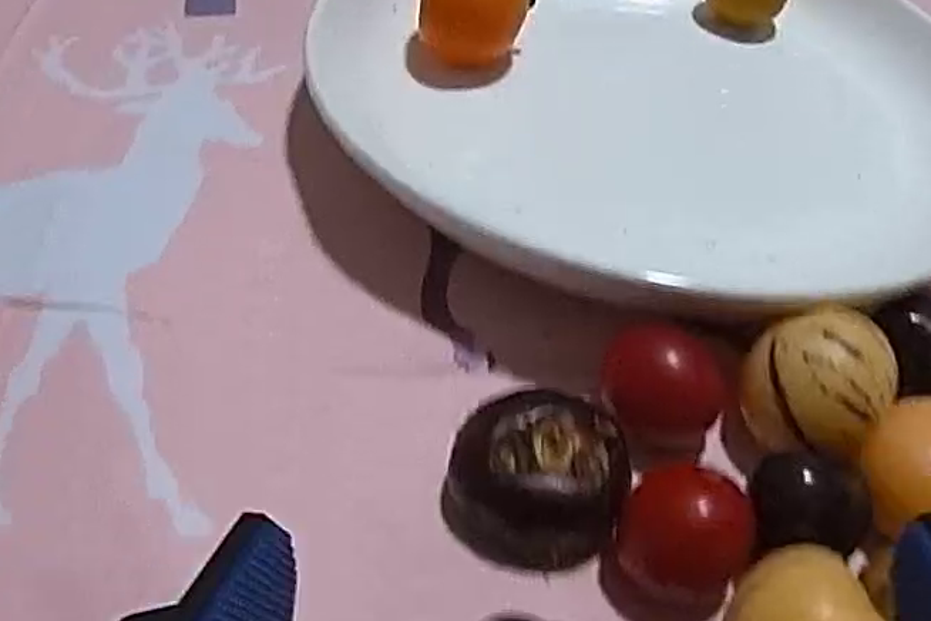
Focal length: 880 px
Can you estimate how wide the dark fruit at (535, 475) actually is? I'd say 3.8 centimeters.
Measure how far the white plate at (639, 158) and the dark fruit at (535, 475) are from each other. Roughly 14.1 centimeters in a straight line.
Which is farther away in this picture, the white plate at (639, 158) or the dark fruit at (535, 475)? The white plate, it's more distant.
